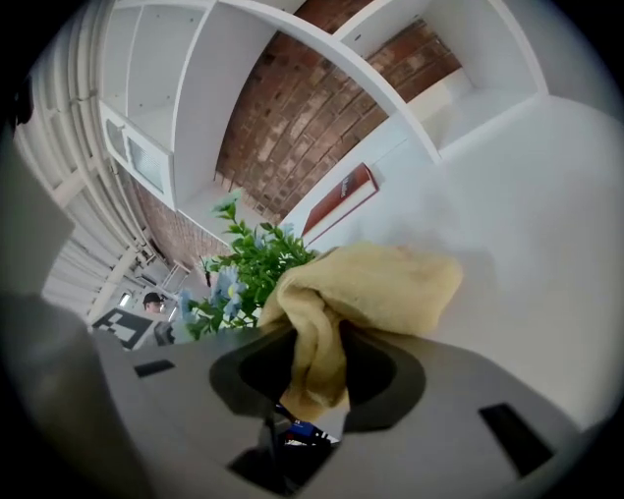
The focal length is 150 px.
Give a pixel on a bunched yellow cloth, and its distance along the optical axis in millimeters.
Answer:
(375, 284), 90 millimeters

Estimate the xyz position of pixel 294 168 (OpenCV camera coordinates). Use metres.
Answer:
(-0.077, -0.348, 0.592)

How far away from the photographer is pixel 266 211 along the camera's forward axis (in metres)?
0.838

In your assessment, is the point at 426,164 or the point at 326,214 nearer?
the point at 426,164

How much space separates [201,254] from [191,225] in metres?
0.612

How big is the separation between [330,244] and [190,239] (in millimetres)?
1842

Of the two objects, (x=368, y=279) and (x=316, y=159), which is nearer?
(x=368, y=279)

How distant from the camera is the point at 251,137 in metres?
0.517

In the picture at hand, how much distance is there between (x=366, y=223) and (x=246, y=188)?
71.1 centimetres

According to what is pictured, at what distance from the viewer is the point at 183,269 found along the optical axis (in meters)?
2.412

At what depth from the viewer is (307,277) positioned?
3.80 inches

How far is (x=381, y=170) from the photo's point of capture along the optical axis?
34.3 centimetres

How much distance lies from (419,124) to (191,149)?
0.624 metres

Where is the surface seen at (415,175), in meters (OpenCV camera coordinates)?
(0.189, -0.137, 0.223)

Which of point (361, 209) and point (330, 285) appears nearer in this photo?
point (330, 285)

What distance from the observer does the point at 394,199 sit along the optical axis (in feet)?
0.788

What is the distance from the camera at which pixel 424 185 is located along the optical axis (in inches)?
7.65

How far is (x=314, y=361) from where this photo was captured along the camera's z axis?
0.083m
